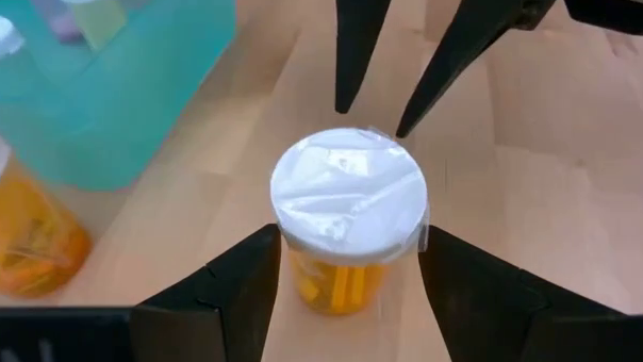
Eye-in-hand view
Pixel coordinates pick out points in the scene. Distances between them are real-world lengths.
| the spot at pixel [431, 253] / the spot at pixel [414, 211] distance | 19 mm. |
| the spot at pixel [594, 294]-the spot at pixel [419, 25] closer to camera | The spot at pixel [594, 294]. |
| the spot at pixel [153, 92] distance from lens | 188 mm. |
| dist the spot at pixel [419, 25] to the spot at pixel [594, 294] | 236 mm. |
| range to the spot at pixel [429, 308] | 151 mm. |
| the spot at pixel [431, 253] z-depth | 94 mm. |
| the spot at pixel [414, 211] distance from viewpoint | 83 mm. |
| measured depth of the spot at pixel [466, 111] | 226 mm. |
